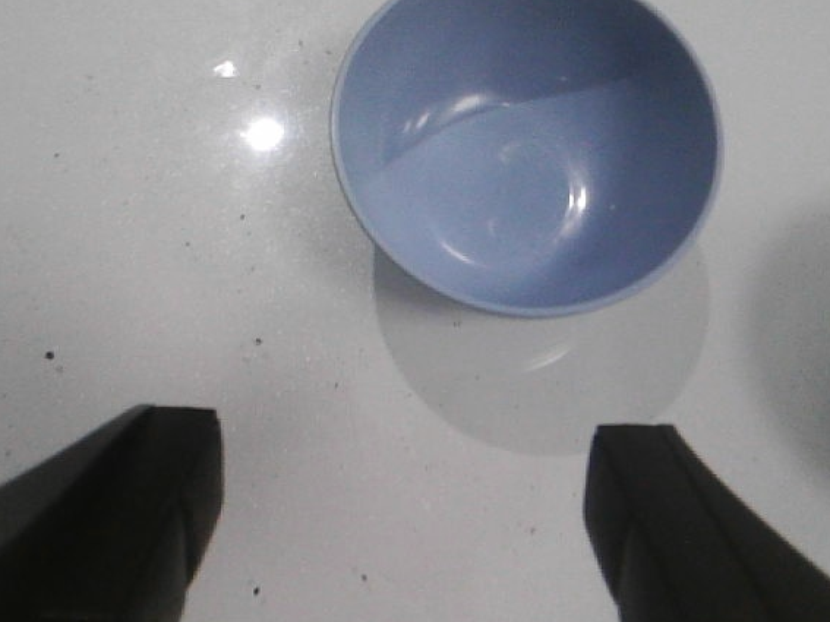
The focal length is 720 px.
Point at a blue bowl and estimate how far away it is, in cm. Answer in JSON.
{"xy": [524, 128], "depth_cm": 30.2}
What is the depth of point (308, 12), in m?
0.321
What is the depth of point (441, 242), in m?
0.293
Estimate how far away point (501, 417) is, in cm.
27.3
